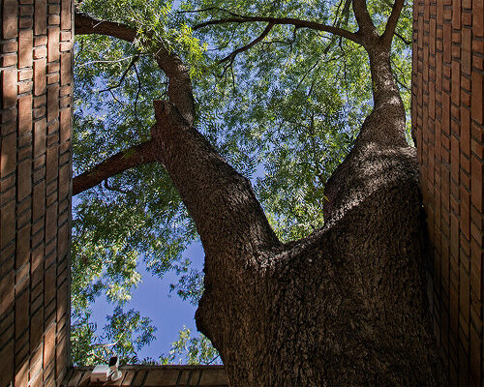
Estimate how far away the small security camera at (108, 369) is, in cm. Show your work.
Endpoints: (91, 373), (122, 373)
True span ≈ 23.7 cm
Span in the image = 122 − 91 = 31 px
Focal length ≈ 400 px
Depth = focal length × true span ÷ span in the image = 400 × 23.7 ÷ 31 = 305.8 cm
